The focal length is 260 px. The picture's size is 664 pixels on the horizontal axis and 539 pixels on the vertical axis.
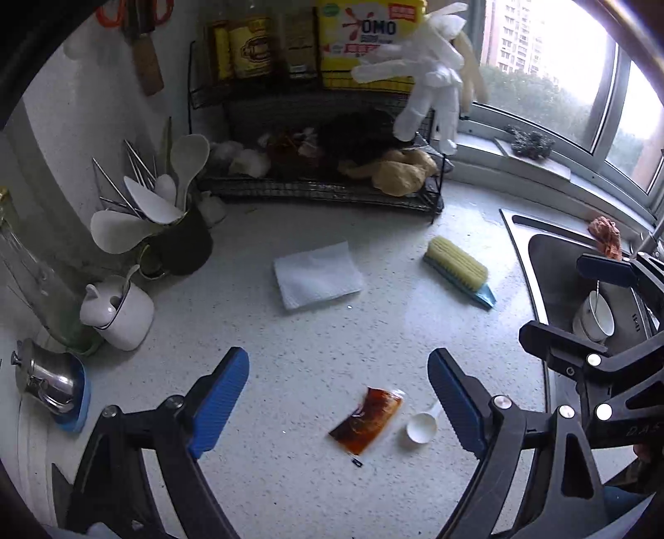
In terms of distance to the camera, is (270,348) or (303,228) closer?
(270,348)

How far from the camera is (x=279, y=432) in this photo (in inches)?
8.13

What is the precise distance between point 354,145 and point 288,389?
305mm

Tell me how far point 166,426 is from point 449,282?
317 mm

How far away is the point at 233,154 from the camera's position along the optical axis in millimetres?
352

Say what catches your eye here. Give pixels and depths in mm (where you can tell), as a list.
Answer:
- folded white tissue (318, 280): 293 mm
- yellow scrub brush (459, 265): 283 mm
- utensil cup (179, 245): 278 mm
- white plastic spoon (422, 424): 198 mm
- red-brown sauce packet (367, 420): 206 mm
- wire rack (324, 183)

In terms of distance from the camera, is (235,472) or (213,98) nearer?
(235,472)

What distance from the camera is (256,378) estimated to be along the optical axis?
23.9 centimetres

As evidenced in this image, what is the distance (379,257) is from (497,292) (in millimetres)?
168

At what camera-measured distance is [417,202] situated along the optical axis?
1.143 feet

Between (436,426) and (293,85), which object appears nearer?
(436,426)

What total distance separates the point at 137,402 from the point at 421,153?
49.0cm

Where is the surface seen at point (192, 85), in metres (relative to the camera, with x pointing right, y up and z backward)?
(-0.229, 0.310, -0.267)

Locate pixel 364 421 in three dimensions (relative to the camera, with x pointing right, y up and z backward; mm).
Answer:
(26, -131, -206)

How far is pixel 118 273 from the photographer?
0.818 feet

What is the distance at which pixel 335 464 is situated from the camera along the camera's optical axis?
0.617 ft

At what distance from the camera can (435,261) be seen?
0.308 meters

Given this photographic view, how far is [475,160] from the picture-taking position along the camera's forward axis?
40.0cm
